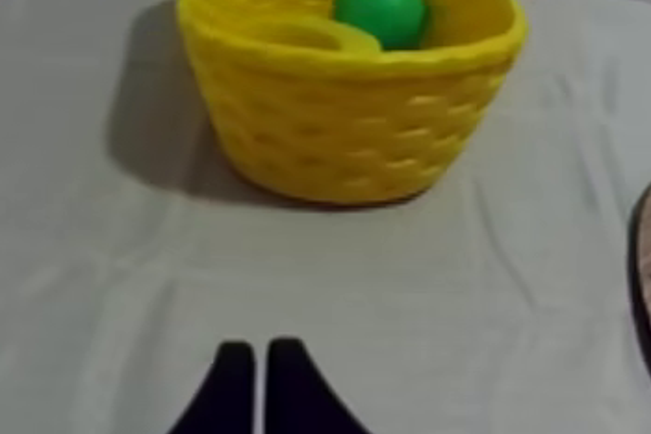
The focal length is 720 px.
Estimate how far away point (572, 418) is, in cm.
30.9
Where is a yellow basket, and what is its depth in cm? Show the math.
Position in the image: (344, 127)
Edge pixels: (179, 14), (504, 76)
Size in pixels = √((504 - 179)² + (76 - 14)²) = 331 px
Real size ≈ 17.1 cm
Depth = focal length × real size / size in pixels = 720 × 17.1 / 331 = 37.2 cm
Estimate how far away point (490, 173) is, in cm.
44.4
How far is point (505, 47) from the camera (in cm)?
34.5
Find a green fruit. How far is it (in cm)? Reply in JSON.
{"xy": [379, 0], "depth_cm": 49.2}
